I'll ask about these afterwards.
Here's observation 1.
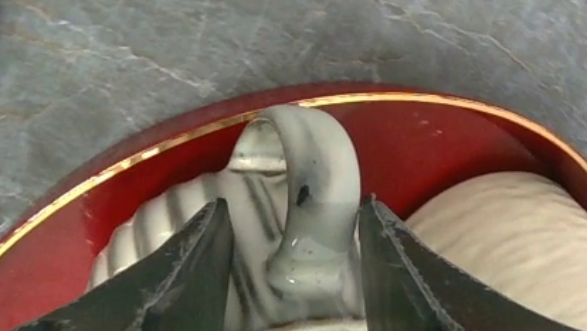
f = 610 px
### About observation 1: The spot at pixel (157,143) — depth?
It's about 16.9 centimeters away.

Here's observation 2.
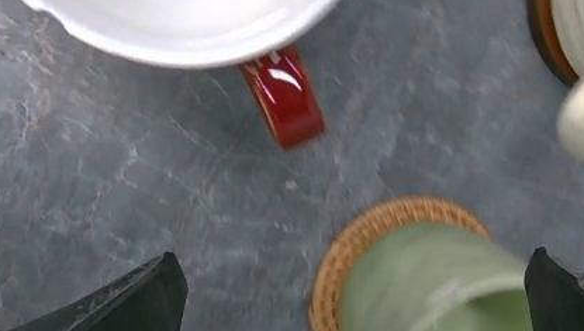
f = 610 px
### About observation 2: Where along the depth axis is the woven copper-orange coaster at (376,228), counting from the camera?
28.4 centimeters, roughly.

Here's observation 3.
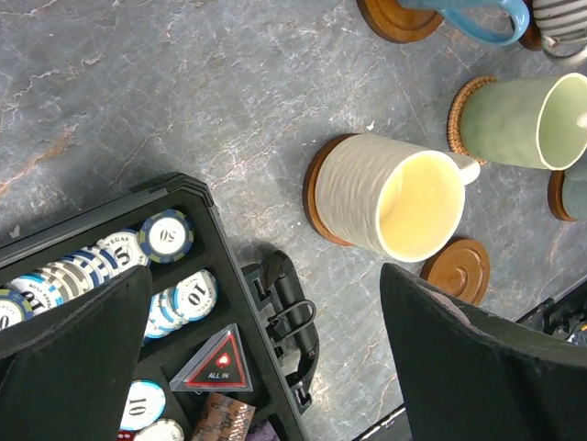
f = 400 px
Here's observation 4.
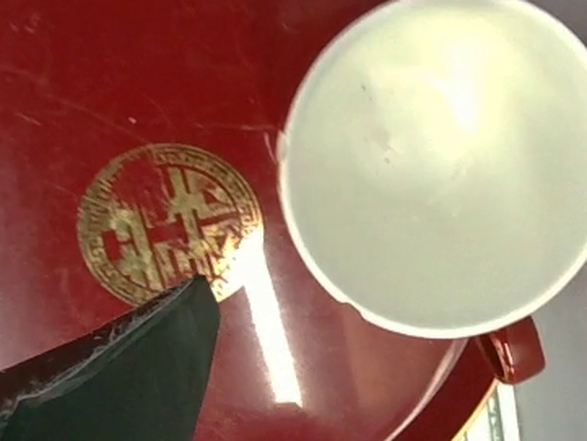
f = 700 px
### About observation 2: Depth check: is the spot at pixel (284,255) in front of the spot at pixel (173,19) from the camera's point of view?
no

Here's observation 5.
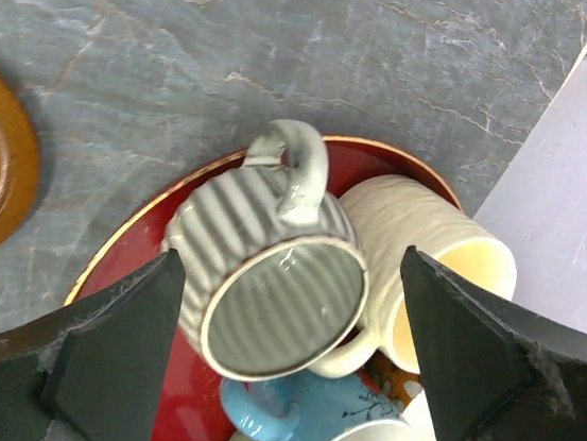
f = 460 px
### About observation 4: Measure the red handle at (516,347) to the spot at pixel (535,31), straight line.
My estimate is 11.2 centimeters.

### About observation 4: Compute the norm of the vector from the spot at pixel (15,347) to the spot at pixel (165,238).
7.3 centimeters

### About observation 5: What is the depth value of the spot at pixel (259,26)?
I'd say 23.6 centimeters.

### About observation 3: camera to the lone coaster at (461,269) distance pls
Close to 49.1 centimeters.

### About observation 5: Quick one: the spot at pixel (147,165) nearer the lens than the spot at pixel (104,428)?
no

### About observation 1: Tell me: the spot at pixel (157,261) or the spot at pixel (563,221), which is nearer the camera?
The spot at pixel (157,261), I think.

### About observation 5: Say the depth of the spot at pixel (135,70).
22.1 centimeters or so.

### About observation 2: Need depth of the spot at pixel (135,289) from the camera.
12.1 centimeters.

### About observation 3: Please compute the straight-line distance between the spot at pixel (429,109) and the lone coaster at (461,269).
Around 19.6 centimeters.

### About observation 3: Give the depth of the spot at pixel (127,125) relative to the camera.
Around 28.8 centimeters.

